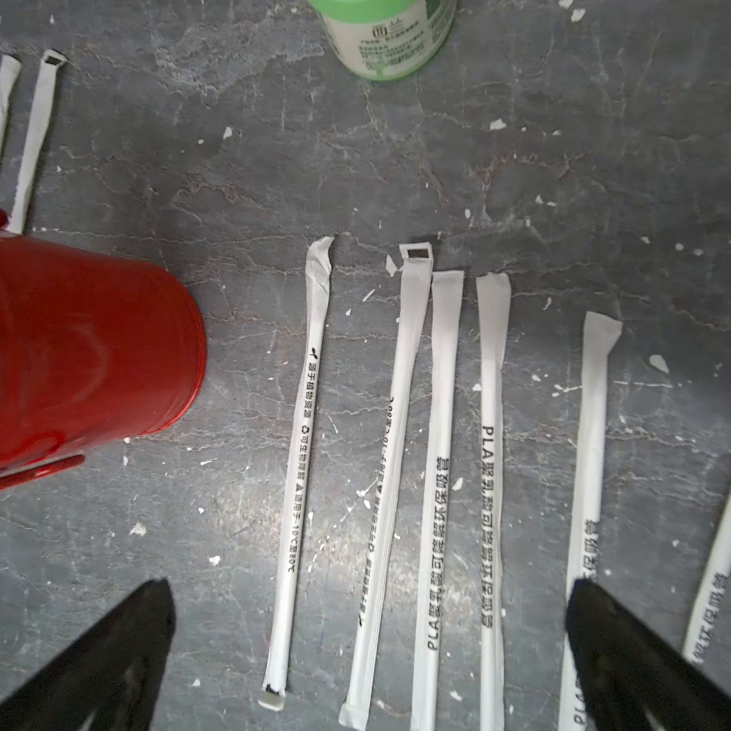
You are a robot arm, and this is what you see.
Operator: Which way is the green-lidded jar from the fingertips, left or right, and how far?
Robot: Right 0.1 in
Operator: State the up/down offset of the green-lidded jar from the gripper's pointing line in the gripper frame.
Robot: Up 4.9 in
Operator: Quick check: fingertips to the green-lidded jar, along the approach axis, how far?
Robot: 5.5 in
